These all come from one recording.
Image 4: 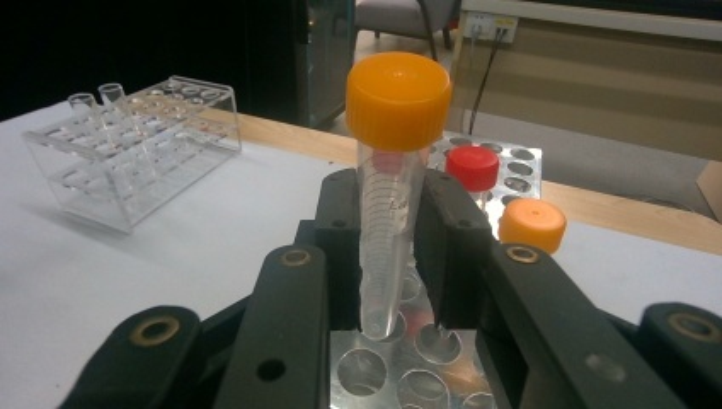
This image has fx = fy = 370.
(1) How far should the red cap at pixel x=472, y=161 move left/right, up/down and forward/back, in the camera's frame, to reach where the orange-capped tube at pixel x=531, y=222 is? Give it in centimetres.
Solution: Right by 1.4 centimeters, then down by 2.3 centimeters, then back by 2.2 centimeters.
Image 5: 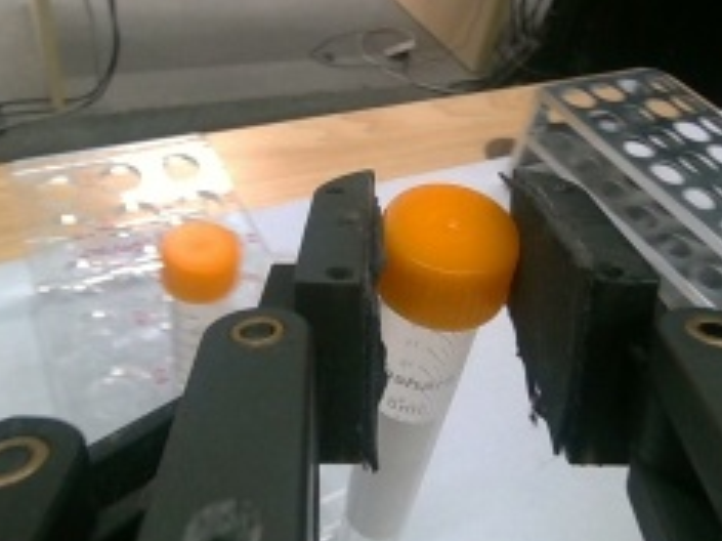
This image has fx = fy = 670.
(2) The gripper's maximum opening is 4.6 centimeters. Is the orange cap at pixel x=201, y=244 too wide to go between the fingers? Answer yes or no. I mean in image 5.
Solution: No.
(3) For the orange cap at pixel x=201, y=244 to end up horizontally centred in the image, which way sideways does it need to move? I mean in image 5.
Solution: Right.
